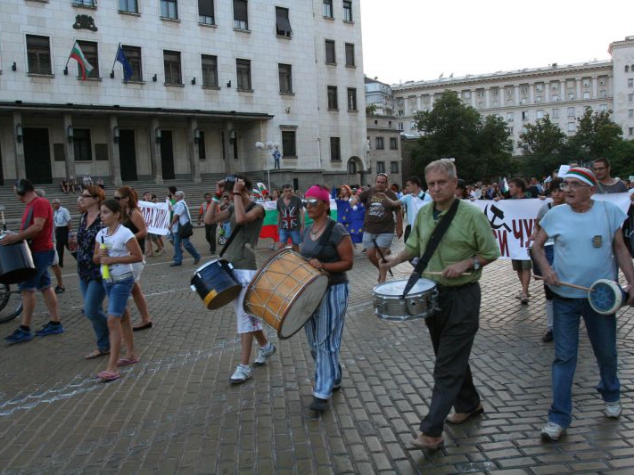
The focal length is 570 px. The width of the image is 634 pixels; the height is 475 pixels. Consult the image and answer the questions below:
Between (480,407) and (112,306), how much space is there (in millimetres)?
3675

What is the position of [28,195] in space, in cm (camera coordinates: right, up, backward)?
(-389, 57, -772)

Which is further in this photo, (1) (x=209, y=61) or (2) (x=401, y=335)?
(1) (x=209, y=61)

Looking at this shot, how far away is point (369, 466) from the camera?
12.5ft

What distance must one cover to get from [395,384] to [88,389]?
116 inches

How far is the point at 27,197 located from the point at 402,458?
20.5 ft

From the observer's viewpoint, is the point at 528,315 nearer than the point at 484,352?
No

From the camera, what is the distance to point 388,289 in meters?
4.06

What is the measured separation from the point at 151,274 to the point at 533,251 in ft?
35.3

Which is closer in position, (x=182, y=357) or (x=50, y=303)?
(x=182, y=357)

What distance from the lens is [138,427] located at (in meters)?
4.58

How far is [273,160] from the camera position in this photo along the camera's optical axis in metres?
42.9

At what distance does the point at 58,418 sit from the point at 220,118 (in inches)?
1456

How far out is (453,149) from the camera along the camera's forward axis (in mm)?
72058

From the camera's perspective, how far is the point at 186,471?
151 inches

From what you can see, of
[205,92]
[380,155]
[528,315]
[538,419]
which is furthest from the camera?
[380,155]

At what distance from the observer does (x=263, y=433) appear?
436 centimetres

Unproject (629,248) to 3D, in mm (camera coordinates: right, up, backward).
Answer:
(4791, -164, -8716)

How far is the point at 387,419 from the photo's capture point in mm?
4545

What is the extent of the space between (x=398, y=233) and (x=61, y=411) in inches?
297

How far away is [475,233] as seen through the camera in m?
3.90

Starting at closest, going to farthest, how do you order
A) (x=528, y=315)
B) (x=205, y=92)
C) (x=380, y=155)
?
(x=528, y=315), (x=205, y=92), (x=380, y=155)

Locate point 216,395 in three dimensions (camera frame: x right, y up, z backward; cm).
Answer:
(-92, -145, -523)
